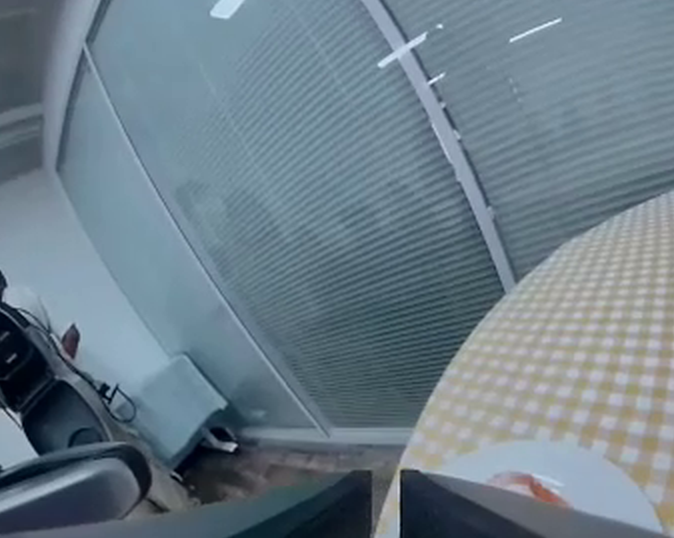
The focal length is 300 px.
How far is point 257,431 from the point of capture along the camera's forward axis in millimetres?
1826

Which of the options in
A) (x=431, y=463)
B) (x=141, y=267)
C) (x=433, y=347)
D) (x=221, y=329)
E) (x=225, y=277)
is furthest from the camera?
(x=141, y=267)

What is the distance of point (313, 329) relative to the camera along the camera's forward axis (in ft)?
3.72

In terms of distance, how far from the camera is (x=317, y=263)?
3.248ft

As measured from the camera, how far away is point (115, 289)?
6.209 feet

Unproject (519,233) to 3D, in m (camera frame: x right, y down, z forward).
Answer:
(0.422, -0.098, 0.640)

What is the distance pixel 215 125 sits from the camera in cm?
96.6

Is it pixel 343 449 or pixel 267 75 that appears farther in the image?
pixel 343 449

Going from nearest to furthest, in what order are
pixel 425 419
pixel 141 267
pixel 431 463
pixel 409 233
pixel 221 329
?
pixel 431 463 < pixel 425 419 < pixel 409 233 < pixel 221 329 < pixel 141 267

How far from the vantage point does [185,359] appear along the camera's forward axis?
5.818 feet

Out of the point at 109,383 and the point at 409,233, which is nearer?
the point at 409,233

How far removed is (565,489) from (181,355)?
2.08m

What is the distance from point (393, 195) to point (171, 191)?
3.115 ft

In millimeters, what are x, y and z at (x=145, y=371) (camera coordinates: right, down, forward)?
(-1321, 636, 1844)

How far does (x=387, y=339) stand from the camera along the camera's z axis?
0.98m

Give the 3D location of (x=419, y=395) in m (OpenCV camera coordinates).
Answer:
(0.297, 0.461, 1.016)

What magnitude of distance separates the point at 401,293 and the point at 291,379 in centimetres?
77.2

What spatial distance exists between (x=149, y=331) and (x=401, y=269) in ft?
6.16

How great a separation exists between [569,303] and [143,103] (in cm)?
150.9

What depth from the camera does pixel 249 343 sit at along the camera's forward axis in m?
1.38

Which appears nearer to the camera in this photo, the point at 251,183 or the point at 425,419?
the point at 425,419

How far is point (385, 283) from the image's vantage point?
89.1cm

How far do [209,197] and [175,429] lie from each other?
4.437 ft
